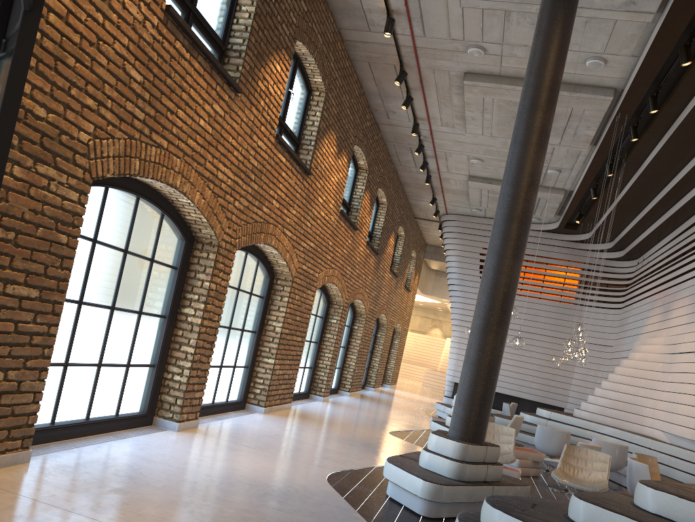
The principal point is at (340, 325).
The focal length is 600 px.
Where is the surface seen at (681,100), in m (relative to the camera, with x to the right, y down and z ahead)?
(5.03, -3.31, 8.81)

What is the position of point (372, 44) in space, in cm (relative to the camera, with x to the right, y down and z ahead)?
(52, -449, 956)

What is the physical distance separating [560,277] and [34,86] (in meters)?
16.5

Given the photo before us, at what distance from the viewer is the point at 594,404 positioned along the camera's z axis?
42.9ft

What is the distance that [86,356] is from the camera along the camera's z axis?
5.61 m

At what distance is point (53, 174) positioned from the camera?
423 cm

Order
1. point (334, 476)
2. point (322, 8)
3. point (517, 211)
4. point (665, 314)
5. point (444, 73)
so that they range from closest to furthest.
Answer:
point (517, 211), point (334, 476), point (322, 8), point (444, 73), point (665, 314)

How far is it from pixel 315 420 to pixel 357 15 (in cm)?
637

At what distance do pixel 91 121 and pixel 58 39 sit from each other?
0.61m

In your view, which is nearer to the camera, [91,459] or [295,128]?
[91,459]

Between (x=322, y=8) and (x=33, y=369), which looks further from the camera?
(x=322, y=8)

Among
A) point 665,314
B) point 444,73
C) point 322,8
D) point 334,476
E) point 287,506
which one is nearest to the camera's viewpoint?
point 287,506

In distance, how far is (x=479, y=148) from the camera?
13.0m

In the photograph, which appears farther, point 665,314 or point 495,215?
point 665,314

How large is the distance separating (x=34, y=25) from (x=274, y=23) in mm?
5292

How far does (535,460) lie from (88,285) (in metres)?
7.06

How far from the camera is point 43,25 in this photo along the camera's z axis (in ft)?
12.7

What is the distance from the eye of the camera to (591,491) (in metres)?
7.02

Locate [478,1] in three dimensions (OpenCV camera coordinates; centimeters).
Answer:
(176, -412, 760)

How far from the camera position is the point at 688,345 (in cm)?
1038

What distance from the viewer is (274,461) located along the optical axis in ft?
21.2

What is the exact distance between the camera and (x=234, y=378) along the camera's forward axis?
9.17 m

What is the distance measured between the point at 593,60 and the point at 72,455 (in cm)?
839
